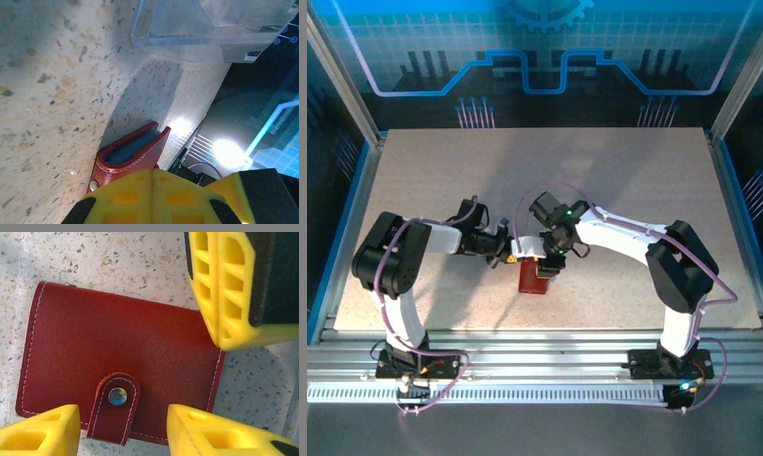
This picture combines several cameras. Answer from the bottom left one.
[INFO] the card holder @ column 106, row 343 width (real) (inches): 4.0
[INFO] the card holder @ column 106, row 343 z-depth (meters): 0.124
